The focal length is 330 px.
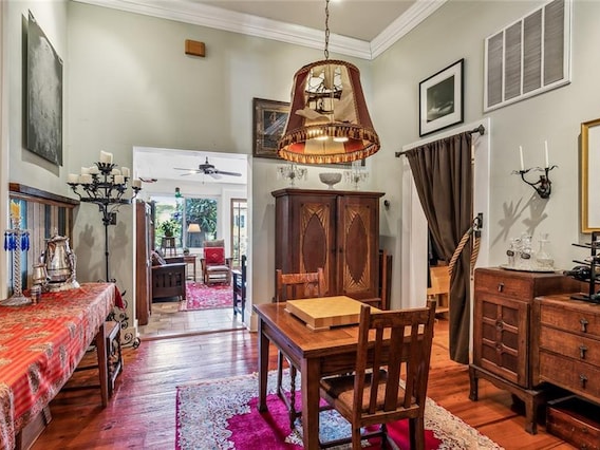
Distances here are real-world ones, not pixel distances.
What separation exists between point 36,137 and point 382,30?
3.96 m

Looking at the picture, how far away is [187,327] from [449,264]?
10.6 ft

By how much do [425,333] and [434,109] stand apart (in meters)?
2.76

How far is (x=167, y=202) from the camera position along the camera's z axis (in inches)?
353

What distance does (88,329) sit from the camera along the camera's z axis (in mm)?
1841

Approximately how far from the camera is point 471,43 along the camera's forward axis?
10.4ft

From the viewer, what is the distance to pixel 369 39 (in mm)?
4487

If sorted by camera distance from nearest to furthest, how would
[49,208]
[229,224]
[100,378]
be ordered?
[100,378]
[49,208]
[229,224]

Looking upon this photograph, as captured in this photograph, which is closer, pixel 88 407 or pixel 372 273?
pixel 88 407

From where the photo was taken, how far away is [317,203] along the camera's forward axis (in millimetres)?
3863

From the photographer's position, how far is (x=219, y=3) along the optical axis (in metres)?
3.72

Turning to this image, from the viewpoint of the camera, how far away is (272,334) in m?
2.08

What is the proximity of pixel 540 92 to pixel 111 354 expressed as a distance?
399 cm

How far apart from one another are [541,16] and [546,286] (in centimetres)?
205

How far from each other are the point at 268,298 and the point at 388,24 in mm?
3695

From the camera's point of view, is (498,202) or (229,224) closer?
(498,202)

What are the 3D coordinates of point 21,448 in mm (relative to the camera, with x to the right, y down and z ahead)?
(-1530, 1227, 1797)

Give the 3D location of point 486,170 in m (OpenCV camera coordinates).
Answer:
(1.66, -0.49, 3.02)

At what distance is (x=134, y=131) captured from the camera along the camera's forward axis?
3.67 metres

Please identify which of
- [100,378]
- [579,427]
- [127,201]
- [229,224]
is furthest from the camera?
[229,224]

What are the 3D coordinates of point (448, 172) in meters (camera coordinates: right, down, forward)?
(1.46, -0.52, 3.32)

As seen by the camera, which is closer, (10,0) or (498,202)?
(10,0)

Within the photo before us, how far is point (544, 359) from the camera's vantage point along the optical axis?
6.93ft
